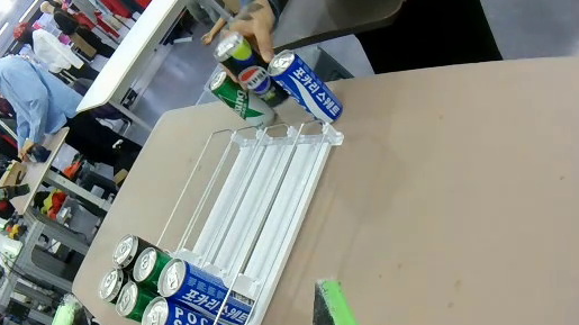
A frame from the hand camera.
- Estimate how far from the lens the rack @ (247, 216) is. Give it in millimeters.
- 665 millimeters
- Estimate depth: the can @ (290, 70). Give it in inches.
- 22.8 inches
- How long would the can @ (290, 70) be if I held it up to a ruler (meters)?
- 0.138 meters
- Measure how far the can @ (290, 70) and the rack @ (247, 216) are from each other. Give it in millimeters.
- 242 millimeters
